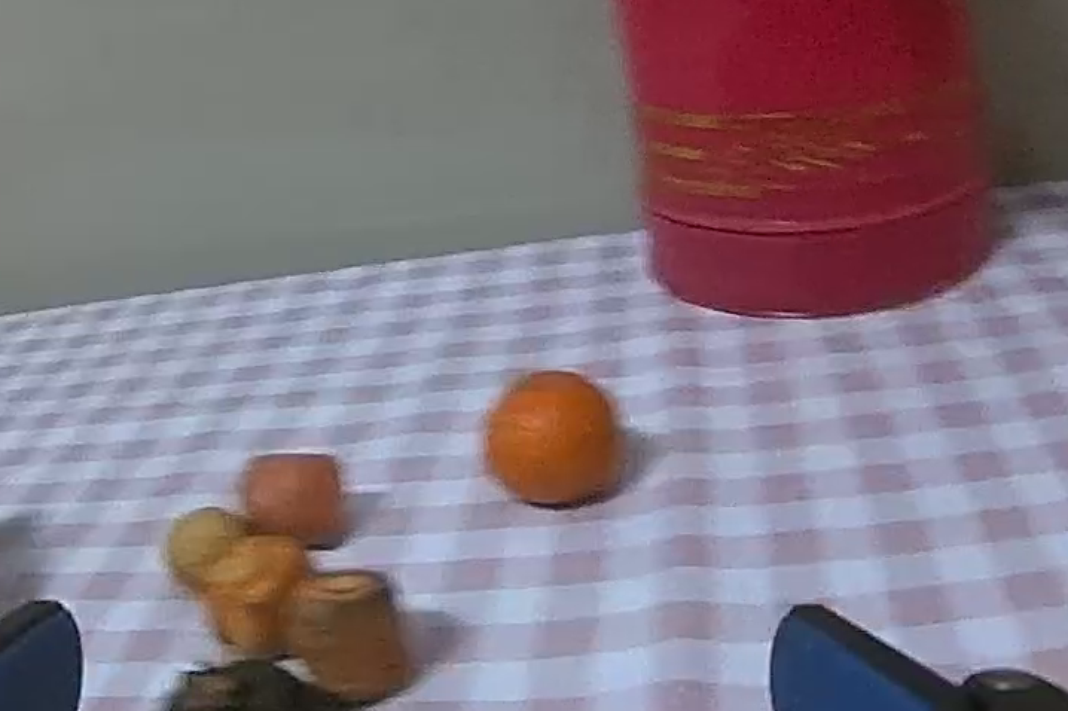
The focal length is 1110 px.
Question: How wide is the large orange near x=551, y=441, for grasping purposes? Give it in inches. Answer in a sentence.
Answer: The physical width of the large orange near x=551, y=441 comes out to 1.6 inches.

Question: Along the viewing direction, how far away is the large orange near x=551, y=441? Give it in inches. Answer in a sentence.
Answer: The distance from the camera to the large orange near x=551, y=441 comes out to 12.4 inches.

